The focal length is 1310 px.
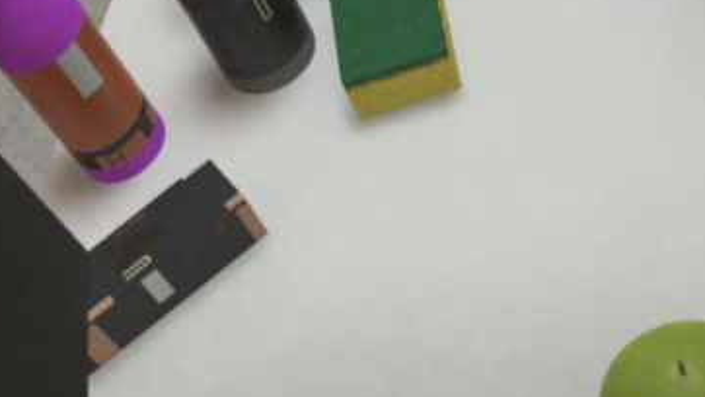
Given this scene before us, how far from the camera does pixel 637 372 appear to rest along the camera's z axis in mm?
555

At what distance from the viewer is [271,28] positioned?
2.551 feet

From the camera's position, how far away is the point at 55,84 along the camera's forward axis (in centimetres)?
73.8

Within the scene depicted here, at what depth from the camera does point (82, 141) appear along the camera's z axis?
30.65 inches

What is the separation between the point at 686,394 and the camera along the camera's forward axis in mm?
541

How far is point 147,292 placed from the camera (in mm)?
721

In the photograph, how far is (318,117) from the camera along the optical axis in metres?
0.789

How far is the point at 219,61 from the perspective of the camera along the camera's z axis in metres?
0.802

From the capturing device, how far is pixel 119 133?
0.783 meters
